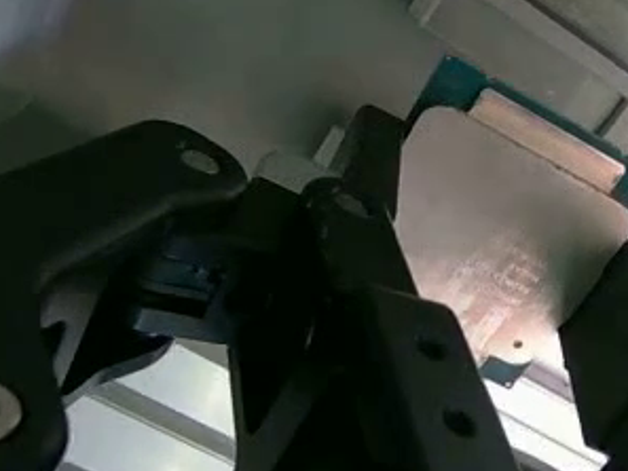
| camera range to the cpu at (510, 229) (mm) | 138 |
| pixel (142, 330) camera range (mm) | 105 |
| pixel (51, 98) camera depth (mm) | 218 |
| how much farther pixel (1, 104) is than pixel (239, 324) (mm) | 110 |
